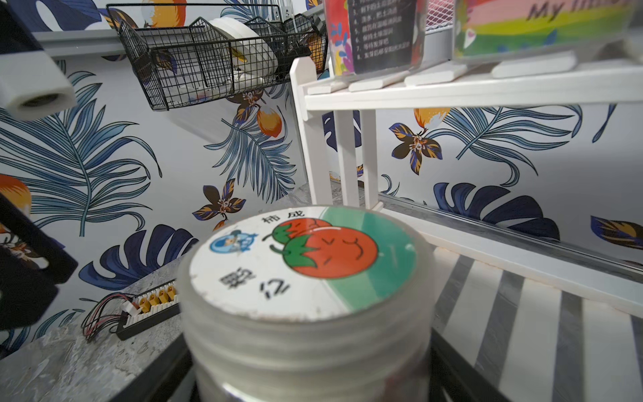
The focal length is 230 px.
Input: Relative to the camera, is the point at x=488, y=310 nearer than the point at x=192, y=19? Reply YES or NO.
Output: YES.
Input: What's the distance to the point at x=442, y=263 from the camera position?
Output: 0.197 m.
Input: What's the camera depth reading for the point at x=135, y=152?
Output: 0.446 m.
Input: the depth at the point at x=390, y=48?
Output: 0.121 m.
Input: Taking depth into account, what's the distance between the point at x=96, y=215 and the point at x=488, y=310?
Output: 0.602 m.
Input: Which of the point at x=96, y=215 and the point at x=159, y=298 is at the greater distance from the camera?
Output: The point at x=96, y=215.
